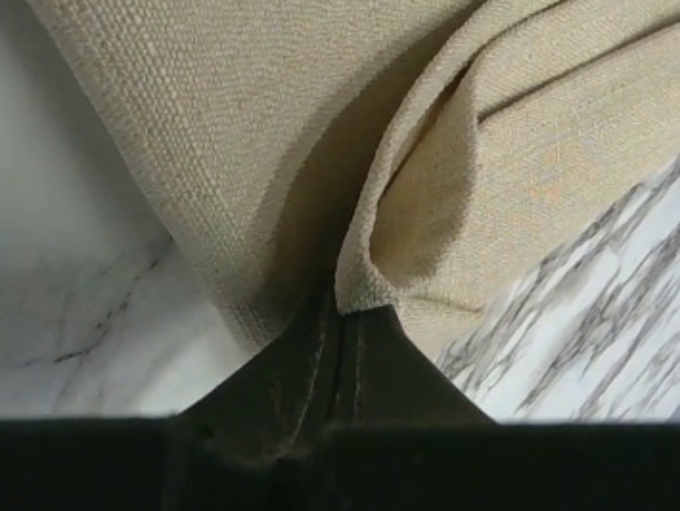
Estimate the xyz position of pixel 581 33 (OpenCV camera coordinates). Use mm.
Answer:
(53, -49, 160)

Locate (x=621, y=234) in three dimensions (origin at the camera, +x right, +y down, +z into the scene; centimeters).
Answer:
(11.0, -0.8, 28.9)

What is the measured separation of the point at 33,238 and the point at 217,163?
0.098 ft

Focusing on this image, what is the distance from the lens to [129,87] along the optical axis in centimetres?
10.1

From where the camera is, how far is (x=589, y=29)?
0.16 m

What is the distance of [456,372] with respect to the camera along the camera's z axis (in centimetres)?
25.4

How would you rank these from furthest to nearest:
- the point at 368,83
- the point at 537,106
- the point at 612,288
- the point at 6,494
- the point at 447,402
the point at 612,288
the point at 537,106
the point at 368,83
the point at 447,402
the point at 6,494

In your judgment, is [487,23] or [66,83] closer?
[66,83]

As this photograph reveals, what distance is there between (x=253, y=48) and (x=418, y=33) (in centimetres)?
3.8

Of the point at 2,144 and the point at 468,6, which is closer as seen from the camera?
the point at 2,144

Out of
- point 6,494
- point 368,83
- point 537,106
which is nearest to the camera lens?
point 6,494

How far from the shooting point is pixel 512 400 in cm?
31.0

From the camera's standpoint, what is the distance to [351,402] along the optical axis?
86 mm

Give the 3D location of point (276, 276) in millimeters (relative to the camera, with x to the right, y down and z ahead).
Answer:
(-11, 4, 140)

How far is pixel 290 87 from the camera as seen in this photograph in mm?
121

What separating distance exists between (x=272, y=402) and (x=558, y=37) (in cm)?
10.9

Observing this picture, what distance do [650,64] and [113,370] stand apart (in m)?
0.14

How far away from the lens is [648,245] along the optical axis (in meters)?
0.32

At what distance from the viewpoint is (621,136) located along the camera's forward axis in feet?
0.61

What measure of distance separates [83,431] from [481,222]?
0.460ft

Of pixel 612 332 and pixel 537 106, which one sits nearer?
pixel 537 106

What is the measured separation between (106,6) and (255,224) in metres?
0.05

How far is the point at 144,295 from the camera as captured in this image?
5.48 inches
